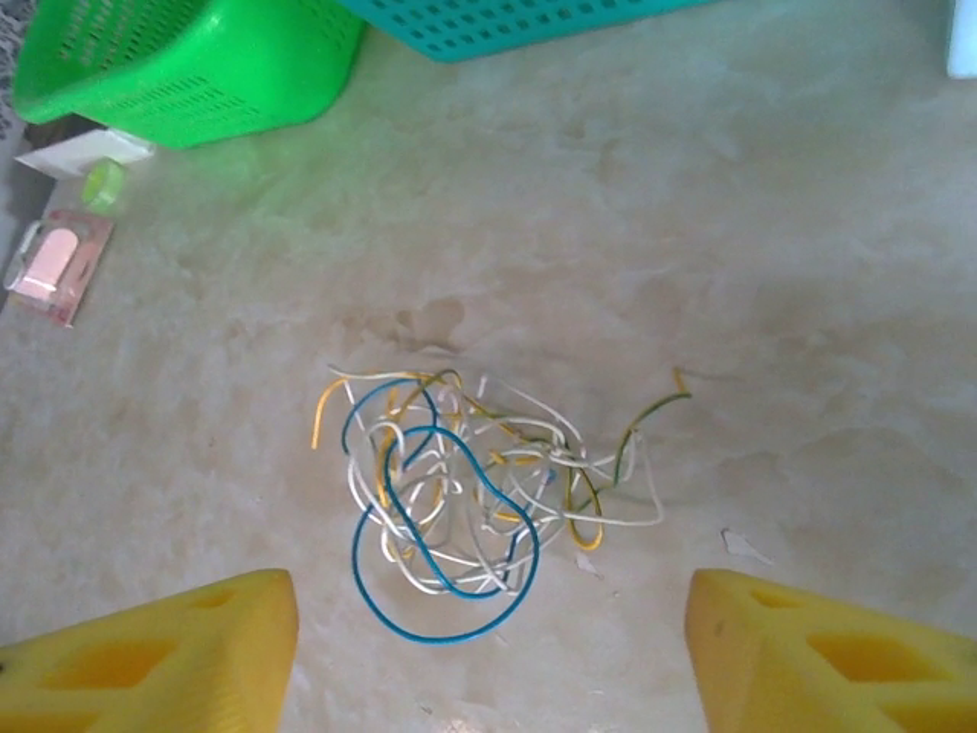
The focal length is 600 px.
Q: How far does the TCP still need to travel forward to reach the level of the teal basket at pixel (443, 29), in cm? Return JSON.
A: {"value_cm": 26.1}
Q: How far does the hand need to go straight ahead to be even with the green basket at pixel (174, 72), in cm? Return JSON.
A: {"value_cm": 26.2}
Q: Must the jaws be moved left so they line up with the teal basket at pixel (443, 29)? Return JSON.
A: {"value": true}
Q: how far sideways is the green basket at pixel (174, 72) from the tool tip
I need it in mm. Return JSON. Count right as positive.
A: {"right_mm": -155}
